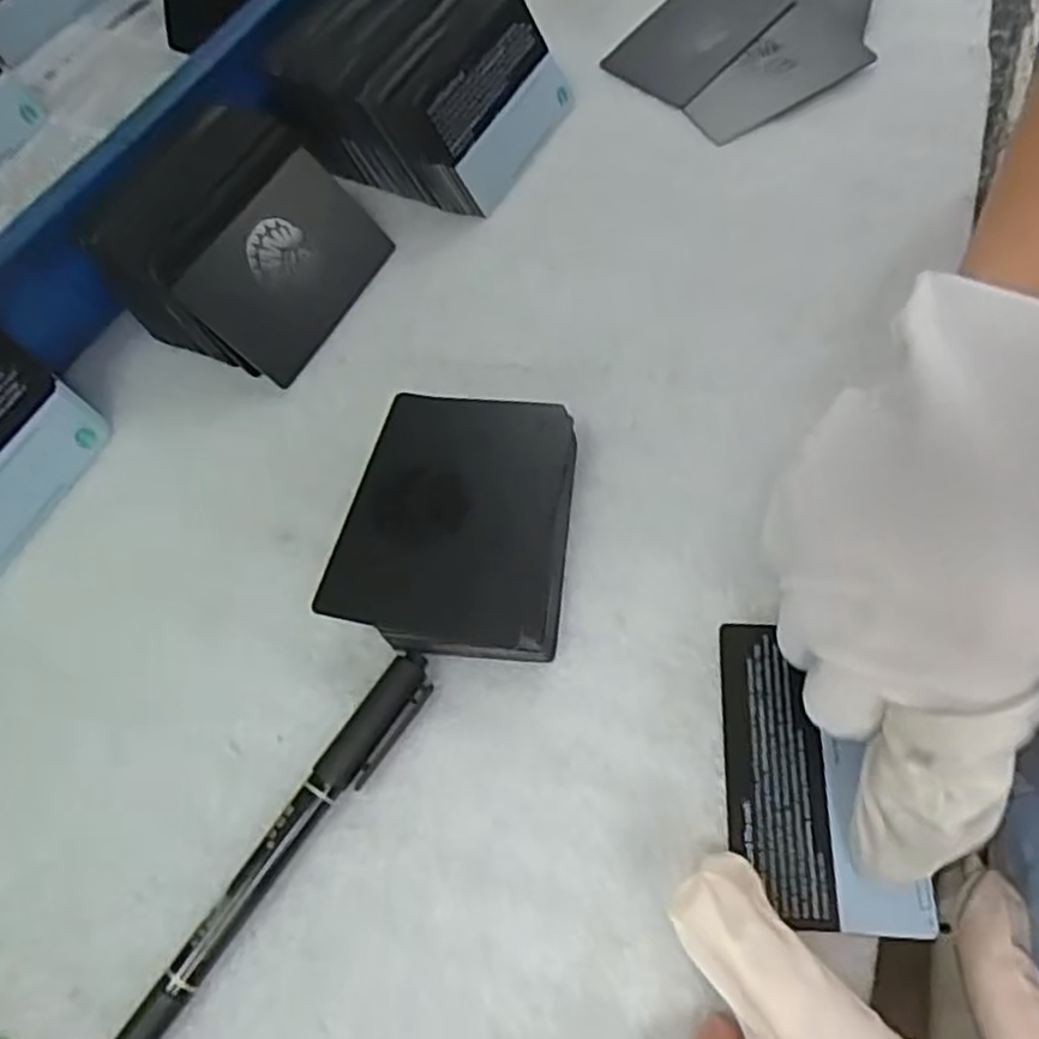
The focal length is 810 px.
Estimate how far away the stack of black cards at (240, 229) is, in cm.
32.0
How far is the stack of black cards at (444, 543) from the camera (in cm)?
27.2
